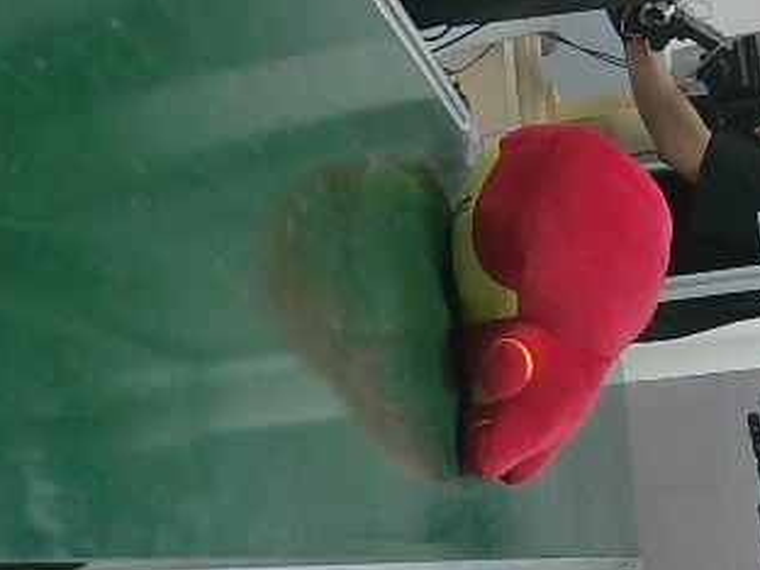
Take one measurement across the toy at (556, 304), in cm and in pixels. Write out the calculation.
True size ≈ 10.2 cm
Edge pixels: (461, 304), (654, 304)
Apparent size = 654 - 461 = 193 px
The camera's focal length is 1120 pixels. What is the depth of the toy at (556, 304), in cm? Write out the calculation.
Distance = focal length · true size / apparent size = 1120 · 10.2 / 193 = 59.2 cm
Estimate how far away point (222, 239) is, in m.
0.311
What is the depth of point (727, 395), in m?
1.672
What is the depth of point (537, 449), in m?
0.587
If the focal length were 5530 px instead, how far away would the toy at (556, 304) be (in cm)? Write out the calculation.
Distance = focal length · true size / apparent size = 5530 · 10.2 / 193 = 292.3 cm
